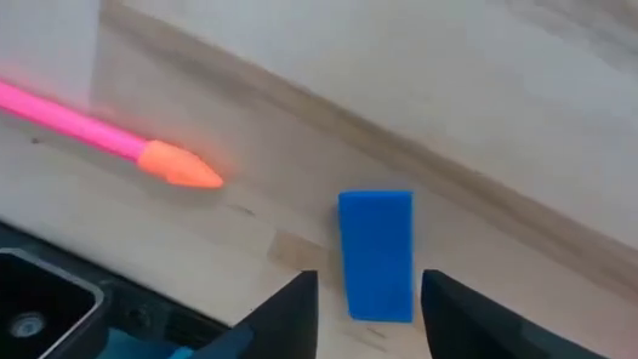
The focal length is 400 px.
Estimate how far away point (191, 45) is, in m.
0.11
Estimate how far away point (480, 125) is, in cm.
10.4
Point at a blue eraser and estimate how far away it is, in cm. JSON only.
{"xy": [375, 254], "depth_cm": 12.2}
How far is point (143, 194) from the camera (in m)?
0.13
